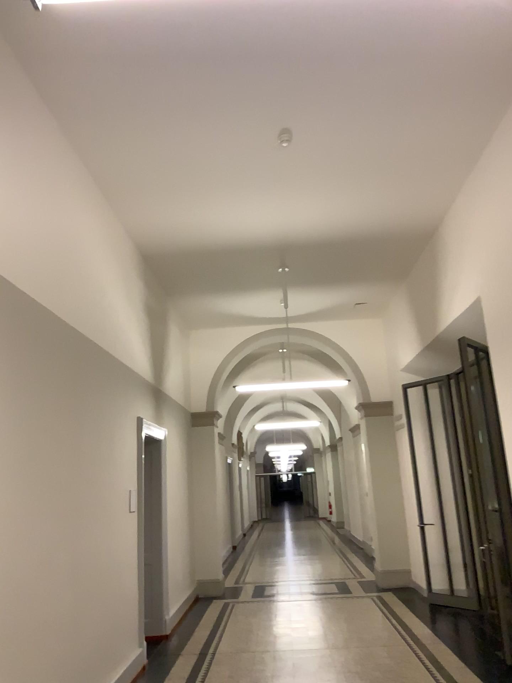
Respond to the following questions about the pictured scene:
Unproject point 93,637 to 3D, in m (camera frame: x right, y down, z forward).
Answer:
(-1.25, 2.34, 4.38)

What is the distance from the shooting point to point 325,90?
420cm

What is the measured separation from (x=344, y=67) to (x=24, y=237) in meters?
2.46

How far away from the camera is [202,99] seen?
13.8 feet

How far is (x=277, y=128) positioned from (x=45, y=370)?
2.62 m

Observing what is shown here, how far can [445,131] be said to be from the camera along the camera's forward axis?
4773mm

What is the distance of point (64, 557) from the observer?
391cm

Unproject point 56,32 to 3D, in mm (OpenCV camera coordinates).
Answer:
(-1239, -1881, 3535)

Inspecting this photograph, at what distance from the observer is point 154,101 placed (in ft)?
13.8

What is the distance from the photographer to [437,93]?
14.1ft

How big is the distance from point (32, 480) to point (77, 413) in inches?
36.5

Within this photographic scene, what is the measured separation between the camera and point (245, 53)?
378 centimetres

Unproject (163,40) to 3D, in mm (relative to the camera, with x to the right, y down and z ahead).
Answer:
(-589, -1879, 3627)

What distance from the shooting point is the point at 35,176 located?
3.82m

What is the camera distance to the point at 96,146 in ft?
15.4
